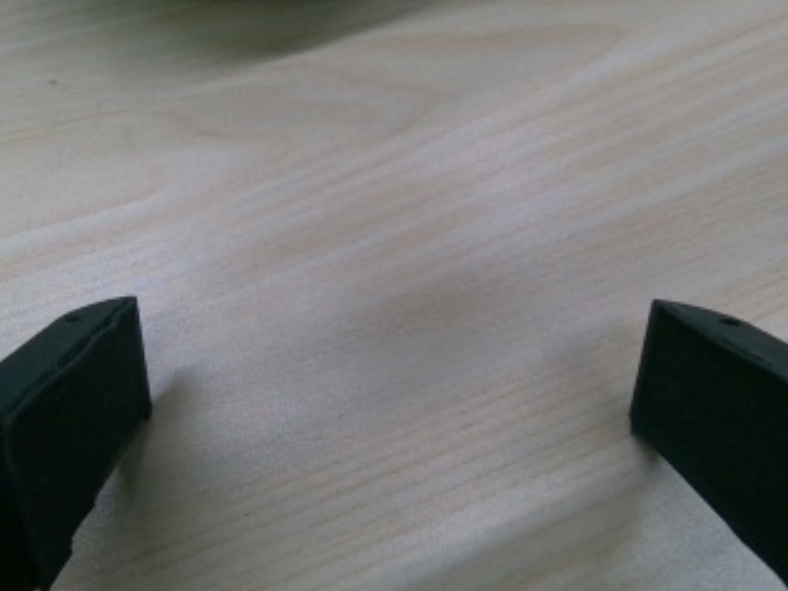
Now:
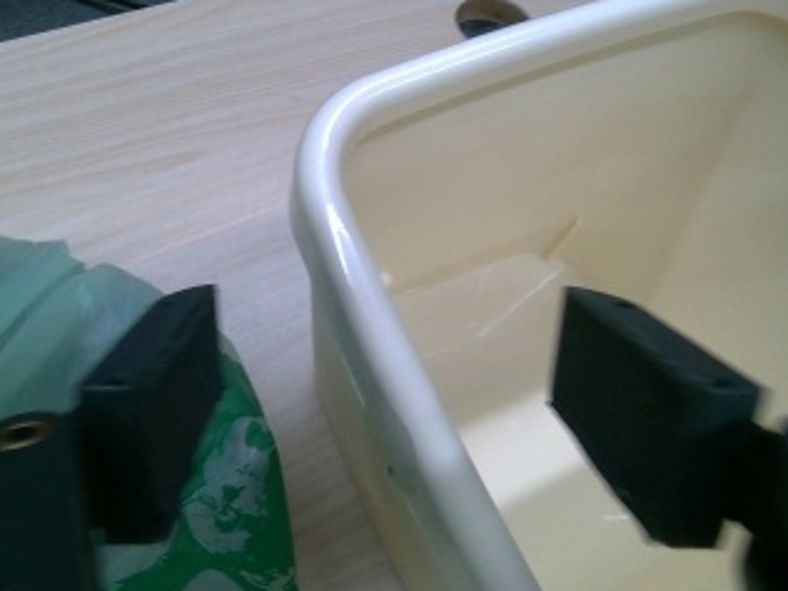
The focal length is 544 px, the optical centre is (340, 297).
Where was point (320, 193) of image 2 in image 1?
out of view
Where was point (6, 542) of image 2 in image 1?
on the gripper
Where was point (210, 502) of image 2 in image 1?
out of view
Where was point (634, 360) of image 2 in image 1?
on the gripper
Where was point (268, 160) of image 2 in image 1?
out of view
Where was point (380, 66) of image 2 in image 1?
out of view
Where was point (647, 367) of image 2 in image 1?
on the gripper
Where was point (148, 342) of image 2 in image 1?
on the gripper
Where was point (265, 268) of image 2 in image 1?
out of view
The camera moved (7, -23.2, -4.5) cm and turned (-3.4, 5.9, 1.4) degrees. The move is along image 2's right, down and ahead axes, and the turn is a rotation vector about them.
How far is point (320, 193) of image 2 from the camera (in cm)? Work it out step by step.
In image 1: out of view, so can't triangulate
Estimated depth ≈ 10.8 cm
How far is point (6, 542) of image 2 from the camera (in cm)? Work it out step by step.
In image 1: it moves with the camera, so can't triangulate
Estimated depth ≈ 5.0 cm
